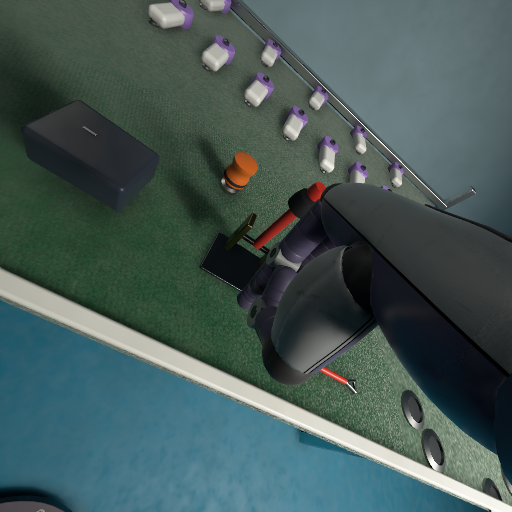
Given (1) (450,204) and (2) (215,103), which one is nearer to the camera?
(2) (215,103)

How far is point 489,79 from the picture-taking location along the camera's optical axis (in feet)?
5.19

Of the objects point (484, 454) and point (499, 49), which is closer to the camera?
point (484, 454)

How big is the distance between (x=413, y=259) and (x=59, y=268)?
1.265ft

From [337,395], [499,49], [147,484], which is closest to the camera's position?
[337,395]

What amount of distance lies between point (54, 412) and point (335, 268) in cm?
111.3

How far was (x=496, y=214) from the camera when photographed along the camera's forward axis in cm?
221.2

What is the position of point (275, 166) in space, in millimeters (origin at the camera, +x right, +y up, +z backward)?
(55, 251, -684)

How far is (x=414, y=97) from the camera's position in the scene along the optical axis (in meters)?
1.75

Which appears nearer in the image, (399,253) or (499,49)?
(399,253)

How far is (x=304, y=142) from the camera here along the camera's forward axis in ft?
2.78

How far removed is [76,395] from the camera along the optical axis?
33.14 inches

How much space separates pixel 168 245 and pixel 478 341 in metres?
0.41

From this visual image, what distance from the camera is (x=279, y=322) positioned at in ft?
0.32

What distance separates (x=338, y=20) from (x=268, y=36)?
93.3 cm

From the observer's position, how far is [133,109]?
494 millimetres

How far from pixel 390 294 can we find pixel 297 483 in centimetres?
146.4

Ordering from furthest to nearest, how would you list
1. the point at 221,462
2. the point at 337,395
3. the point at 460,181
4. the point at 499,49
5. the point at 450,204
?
1. the point at 460,181
2. the point at 499,49
3. the point at 450,204
4. the point at 221,462
5. the point at 337,395

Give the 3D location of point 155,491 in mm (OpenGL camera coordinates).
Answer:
(-348, -815, -844)

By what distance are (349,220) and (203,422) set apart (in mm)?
1182

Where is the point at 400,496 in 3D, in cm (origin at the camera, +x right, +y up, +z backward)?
(80.9, -134.6, -136.5)

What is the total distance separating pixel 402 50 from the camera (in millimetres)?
1590

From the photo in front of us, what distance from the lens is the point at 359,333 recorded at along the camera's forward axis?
8.2 cm
